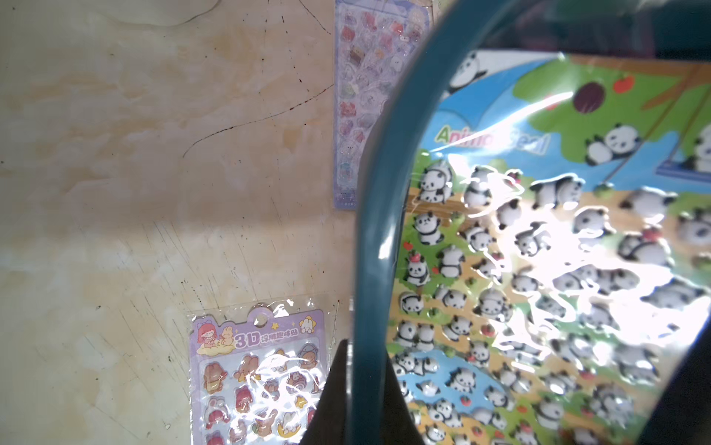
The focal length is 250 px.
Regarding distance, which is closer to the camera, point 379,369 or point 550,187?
point 379,369

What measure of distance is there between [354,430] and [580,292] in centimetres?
9.2

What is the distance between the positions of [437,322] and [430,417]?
0.164ft

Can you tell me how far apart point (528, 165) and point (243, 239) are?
0.583 ft

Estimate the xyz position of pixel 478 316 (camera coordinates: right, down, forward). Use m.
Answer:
(0.050, 0.039, 0.103)

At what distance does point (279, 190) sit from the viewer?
194 mm

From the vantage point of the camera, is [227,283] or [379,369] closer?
[379,369]

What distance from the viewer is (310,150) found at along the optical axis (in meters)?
0.20

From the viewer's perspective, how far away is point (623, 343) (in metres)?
0.10

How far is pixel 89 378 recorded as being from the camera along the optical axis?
0.512 feet

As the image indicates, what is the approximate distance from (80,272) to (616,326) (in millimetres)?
280

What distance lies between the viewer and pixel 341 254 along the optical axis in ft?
0.67

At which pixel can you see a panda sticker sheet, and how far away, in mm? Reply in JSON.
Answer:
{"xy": [539, 251], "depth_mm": 94}

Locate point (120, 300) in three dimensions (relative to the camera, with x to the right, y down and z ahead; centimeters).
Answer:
(-15.5, 5.2, 16.2)

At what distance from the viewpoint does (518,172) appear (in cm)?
8.3

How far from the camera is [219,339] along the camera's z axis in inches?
6.96

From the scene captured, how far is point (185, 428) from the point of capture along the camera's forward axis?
16.8 cm

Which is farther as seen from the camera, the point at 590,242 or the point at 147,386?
the point at 147,386

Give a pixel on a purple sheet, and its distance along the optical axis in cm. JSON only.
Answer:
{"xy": [261, 377], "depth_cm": 18.3}
